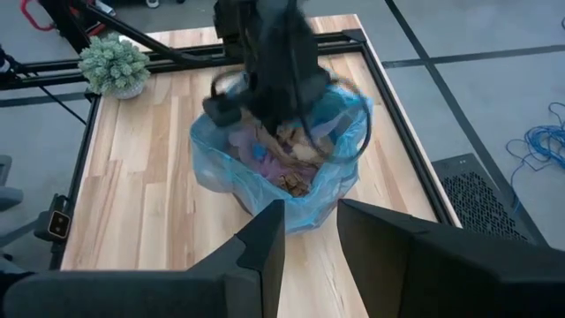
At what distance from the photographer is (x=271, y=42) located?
0.853 feet

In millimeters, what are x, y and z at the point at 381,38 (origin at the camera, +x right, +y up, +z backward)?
(782, 975, -2269)

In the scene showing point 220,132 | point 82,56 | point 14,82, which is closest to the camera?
point 220,132

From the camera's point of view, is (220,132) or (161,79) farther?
(161,79)

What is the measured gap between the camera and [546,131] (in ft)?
5.751

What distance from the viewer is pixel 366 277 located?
0.261 feet

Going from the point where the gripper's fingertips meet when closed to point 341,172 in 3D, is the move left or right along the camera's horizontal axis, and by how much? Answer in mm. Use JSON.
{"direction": "right", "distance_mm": 66}

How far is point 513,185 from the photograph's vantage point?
157.0 centimetres

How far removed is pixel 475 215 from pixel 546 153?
1.283 metres

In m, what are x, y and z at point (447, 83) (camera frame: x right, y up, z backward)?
(1.150, 0.545, -2.000)

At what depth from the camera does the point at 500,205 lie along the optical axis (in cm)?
87.5

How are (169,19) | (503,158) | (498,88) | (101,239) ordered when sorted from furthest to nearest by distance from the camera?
(169,19) > (498,88) > (503,158) > (101,239)

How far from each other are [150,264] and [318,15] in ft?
7.990

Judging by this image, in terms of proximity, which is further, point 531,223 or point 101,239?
point 531,223

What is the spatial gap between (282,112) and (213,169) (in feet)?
0.416

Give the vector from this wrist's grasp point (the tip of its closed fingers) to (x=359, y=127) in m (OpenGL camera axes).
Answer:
(0.096, 0.065, -0.293)

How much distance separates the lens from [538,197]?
1530mm

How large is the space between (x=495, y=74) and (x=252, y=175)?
7.884 ft

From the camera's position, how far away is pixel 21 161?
1.651m

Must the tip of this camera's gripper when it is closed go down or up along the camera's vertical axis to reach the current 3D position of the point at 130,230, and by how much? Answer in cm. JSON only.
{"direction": "down", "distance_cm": 11.7}

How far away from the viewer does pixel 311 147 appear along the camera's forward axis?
0.392 m

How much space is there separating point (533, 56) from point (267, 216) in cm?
294.1

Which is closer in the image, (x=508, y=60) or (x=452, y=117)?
(x=452, y=117)

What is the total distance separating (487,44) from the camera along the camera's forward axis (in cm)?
224.8

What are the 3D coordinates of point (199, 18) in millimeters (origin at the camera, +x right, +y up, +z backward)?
(-687, 1171, -2335)

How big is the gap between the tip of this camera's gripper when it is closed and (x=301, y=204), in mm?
233
